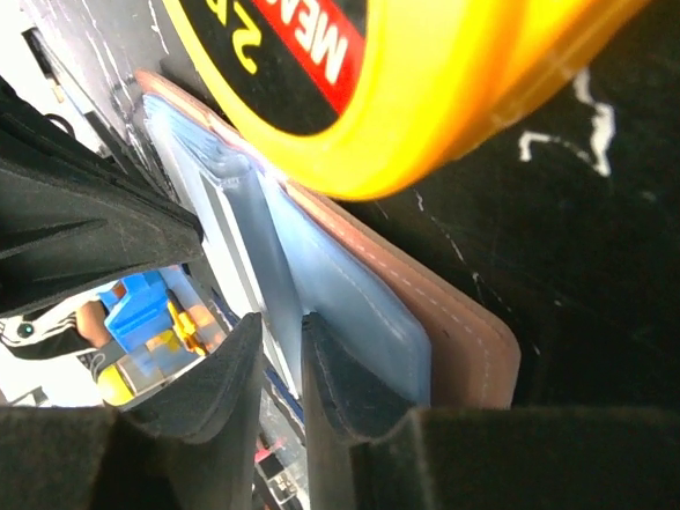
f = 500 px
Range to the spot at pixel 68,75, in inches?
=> About 17.1 in
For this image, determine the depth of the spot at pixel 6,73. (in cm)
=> About 57.8 cm
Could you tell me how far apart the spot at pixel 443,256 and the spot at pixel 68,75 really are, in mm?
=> About 472 mm
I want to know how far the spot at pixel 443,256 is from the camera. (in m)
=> About 0.082 m
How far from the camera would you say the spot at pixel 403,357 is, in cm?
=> About 9.2 cm
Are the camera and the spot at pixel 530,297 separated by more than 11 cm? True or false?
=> False
